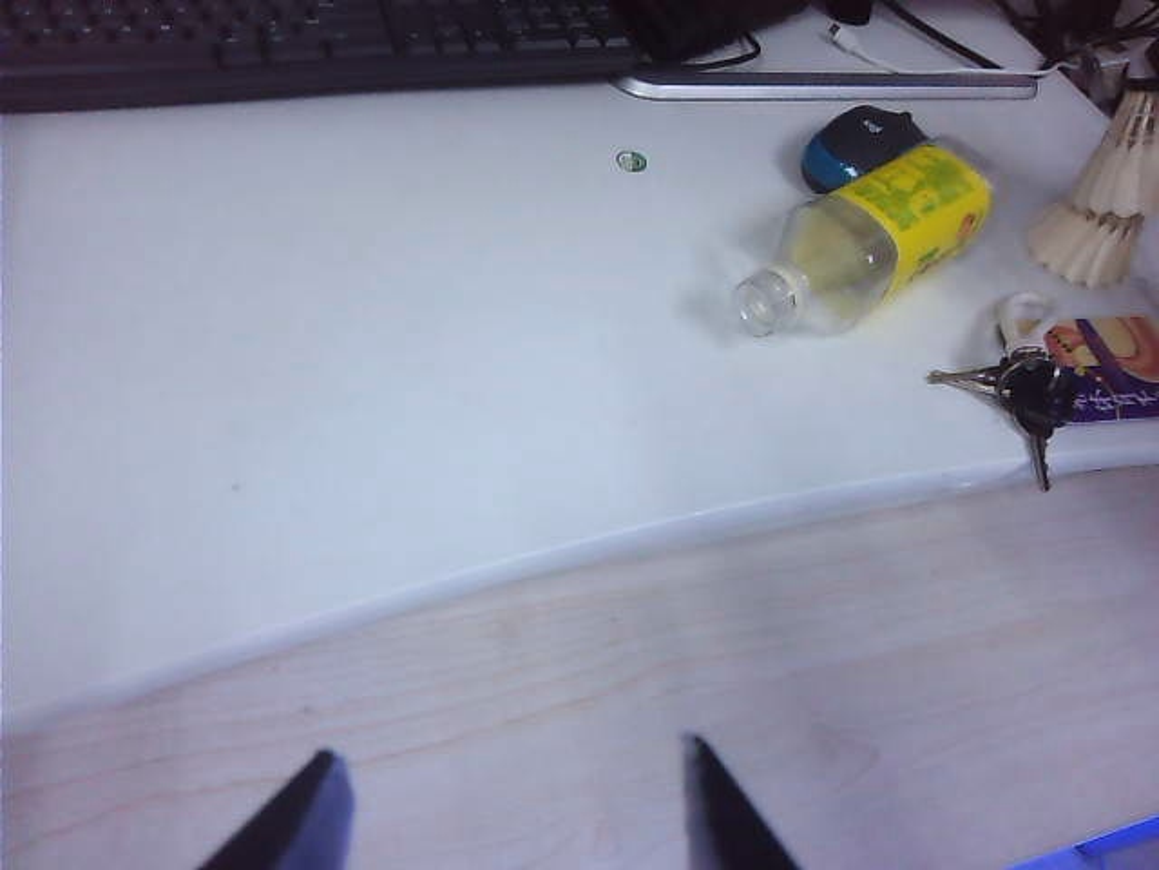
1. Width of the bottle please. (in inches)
2.2 inches
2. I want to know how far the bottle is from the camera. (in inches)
15.4 inches
